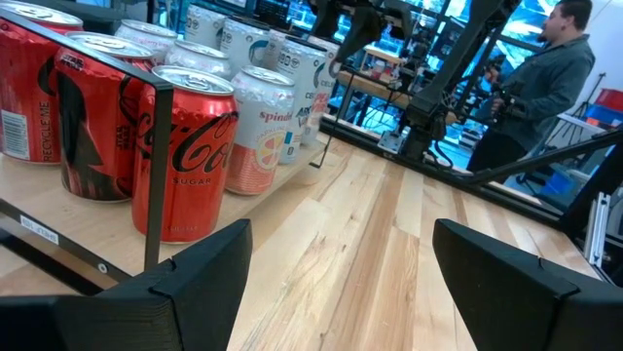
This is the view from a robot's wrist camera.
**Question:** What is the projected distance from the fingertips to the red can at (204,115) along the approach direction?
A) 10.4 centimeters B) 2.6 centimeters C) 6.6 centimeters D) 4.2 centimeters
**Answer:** A

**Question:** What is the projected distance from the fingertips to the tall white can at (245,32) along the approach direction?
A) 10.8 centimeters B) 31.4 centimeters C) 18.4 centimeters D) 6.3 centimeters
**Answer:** B

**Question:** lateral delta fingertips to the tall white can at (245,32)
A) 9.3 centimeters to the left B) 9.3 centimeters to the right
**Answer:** A

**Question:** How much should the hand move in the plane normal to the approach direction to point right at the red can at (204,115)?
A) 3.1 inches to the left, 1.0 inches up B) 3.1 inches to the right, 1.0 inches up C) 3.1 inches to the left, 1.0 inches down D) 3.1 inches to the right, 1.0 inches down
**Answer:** A

